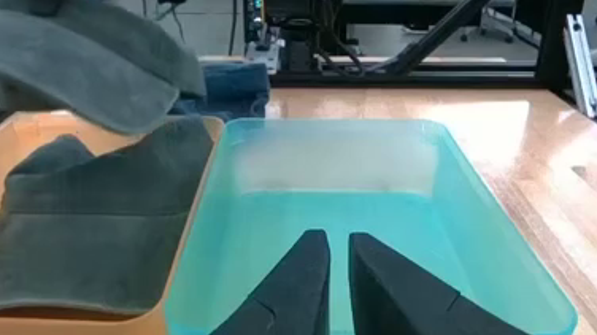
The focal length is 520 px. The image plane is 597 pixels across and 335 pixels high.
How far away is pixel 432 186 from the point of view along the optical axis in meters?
0.464

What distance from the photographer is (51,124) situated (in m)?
0.452

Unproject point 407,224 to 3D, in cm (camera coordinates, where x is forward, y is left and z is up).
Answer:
(42.9, -8.9, -4.7)

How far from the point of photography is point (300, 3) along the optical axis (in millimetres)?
701

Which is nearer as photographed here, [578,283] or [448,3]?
[578,283]

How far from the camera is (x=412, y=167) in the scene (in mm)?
465

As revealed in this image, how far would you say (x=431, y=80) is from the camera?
2.547ft

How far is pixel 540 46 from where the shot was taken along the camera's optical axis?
76.0 cm

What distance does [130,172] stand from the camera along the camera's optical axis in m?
0.335

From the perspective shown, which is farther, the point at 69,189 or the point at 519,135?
the point at 519,135

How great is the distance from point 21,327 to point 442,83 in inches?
26.48

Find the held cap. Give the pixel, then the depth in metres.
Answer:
[42, 48], 0.242 metres

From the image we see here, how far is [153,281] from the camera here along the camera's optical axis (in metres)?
0.307

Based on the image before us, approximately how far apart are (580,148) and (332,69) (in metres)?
0.368

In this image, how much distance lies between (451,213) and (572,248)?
9.4 cm

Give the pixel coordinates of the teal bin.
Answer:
(377, 232)

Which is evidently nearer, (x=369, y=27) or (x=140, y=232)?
(x=140, y=232)

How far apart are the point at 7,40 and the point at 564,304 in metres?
0.290

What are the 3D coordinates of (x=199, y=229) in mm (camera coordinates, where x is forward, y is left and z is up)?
(304, 59, -37)
